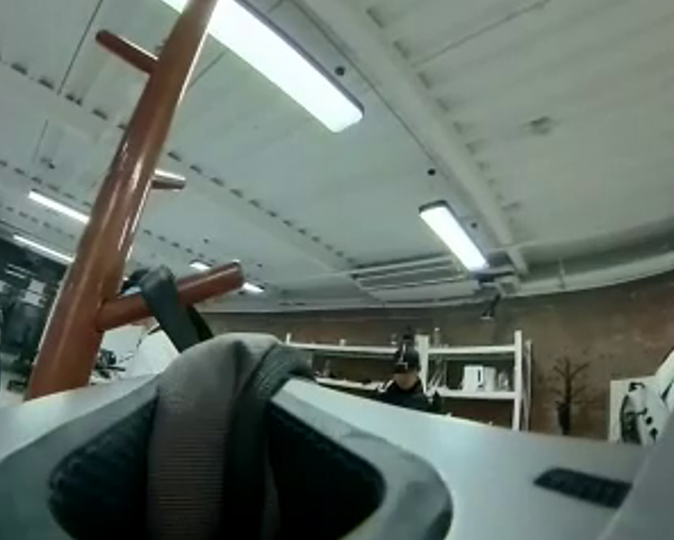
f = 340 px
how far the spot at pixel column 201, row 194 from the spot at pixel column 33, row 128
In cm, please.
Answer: About 168 cm
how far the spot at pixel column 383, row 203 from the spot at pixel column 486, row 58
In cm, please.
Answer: About 151 cm
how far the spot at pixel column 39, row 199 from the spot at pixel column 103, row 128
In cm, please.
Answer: About 136 cm
